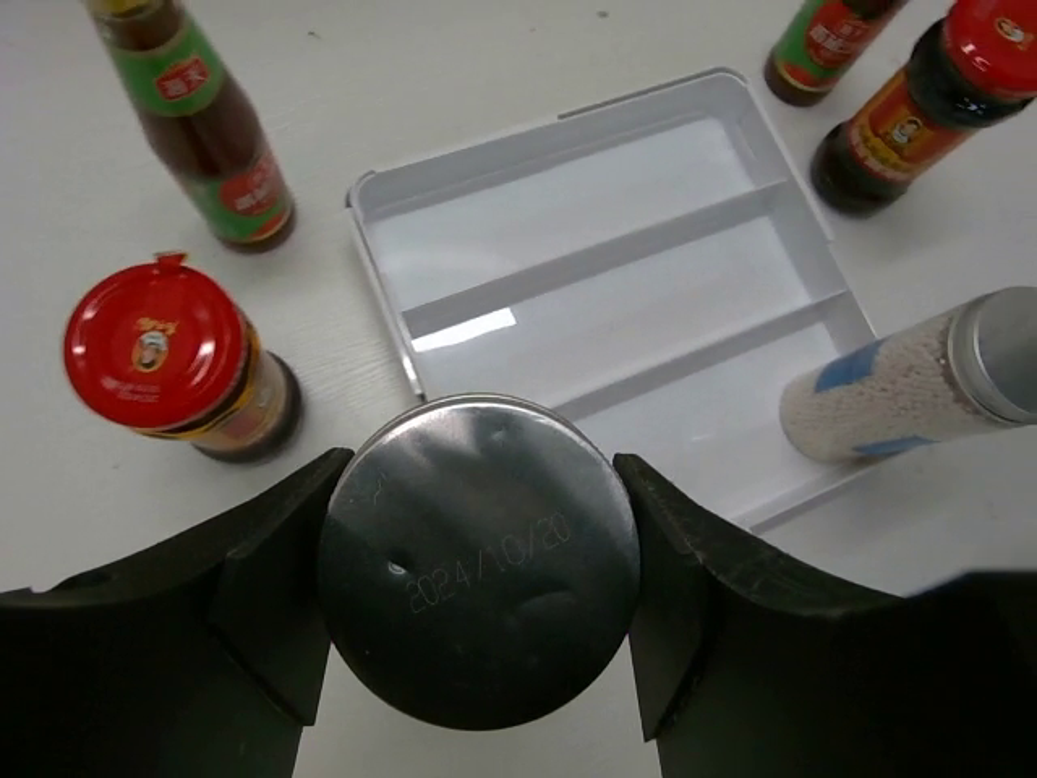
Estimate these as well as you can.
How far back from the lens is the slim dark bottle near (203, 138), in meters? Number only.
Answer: 0.287
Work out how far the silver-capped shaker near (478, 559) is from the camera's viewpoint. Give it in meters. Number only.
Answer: 0.107
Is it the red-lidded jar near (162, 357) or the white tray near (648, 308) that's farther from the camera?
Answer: white tray
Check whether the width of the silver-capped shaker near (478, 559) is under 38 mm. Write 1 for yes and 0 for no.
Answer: 0
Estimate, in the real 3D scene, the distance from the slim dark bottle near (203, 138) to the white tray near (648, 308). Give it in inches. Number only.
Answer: 10.4
